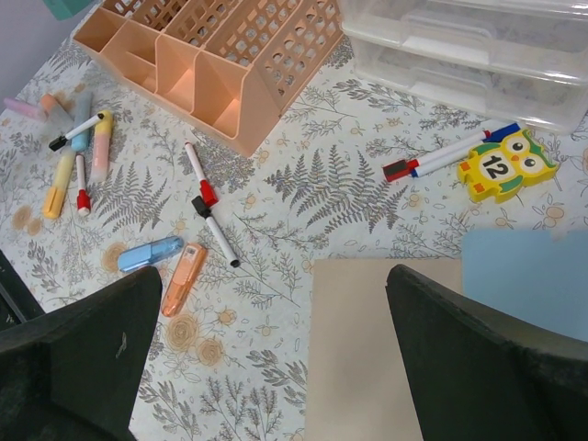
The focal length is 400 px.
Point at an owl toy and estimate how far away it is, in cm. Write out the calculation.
Pixel: (505, 165)
Endpoints: (467, 185), (542, 148)
Size in pixels = sqrt((542 - 467)**2 + (185 - 148)**2) = 84 px
Physical size ~ 7.0 cm
Depth = focal length * physical size / size in pixels = 400 * 7.0 / 84 = 33.3 cm
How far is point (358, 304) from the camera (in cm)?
35.7
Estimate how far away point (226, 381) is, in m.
0.389
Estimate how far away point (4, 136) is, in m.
0.707
